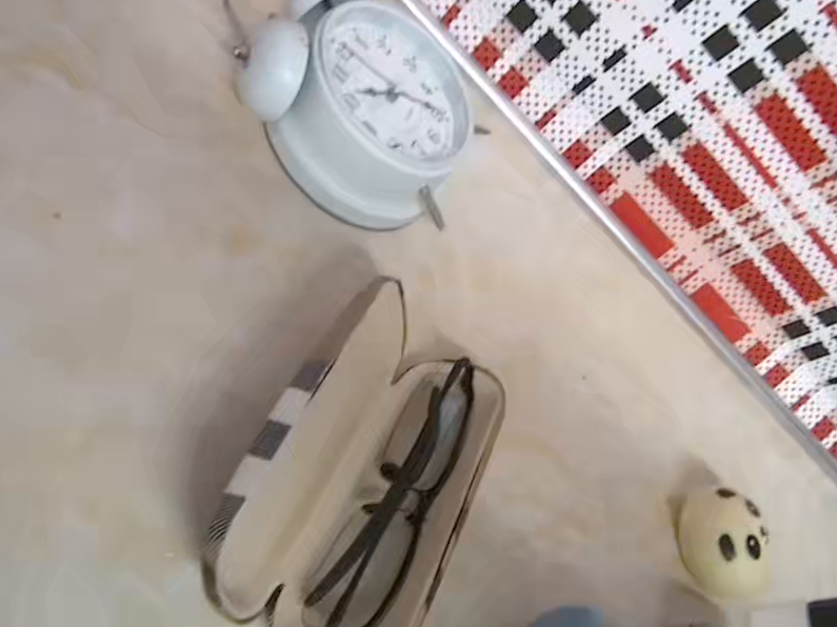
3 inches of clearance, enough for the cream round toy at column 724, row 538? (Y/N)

Y

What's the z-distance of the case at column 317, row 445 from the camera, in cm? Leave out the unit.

31.7

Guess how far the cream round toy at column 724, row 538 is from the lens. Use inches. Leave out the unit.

18.2

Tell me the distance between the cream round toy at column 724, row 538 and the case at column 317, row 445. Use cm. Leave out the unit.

28.5

